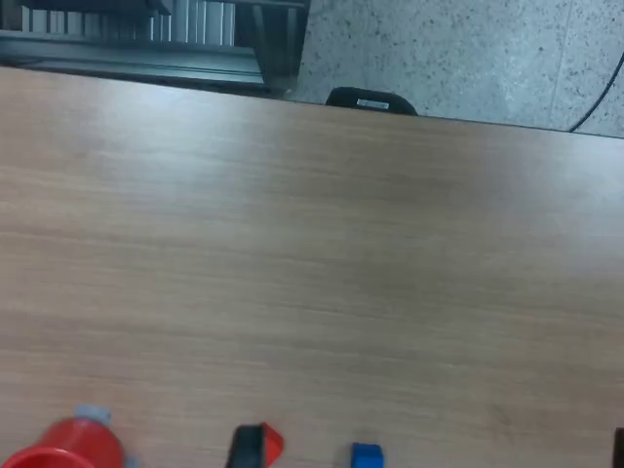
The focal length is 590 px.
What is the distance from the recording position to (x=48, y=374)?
54.2 cm

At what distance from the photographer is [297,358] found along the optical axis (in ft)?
1.801

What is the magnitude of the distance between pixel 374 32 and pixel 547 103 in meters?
0.384

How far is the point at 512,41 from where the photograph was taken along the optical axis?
47.69 inches

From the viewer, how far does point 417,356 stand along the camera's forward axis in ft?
1.815

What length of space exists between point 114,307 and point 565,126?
1.035 m

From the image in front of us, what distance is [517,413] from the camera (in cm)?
56.5

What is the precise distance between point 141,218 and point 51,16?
0.706 metres

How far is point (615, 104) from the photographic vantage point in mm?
1239

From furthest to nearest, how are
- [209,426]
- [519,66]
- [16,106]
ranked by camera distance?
[519,66], [209,426], [16,106]

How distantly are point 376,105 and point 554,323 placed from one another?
414 millimetres

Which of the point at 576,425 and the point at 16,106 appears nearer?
the point at 16,106

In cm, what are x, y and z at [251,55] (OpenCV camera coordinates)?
(-10.4, -31.4, 103.8)

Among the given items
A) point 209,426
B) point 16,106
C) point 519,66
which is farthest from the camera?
point 519,66

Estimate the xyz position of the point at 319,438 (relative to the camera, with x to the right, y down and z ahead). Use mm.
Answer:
(8, 189, 560)

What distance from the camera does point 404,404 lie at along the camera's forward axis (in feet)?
1.834

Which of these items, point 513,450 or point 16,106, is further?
point 513,450

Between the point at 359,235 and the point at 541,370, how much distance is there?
213mm

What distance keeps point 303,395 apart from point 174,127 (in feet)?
0.882

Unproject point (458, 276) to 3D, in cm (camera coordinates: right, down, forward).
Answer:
(13.5, 3.7, 54.4)

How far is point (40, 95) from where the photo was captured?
0.507 metres

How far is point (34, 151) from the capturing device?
0.514 meters

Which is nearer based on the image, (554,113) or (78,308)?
(78,308)
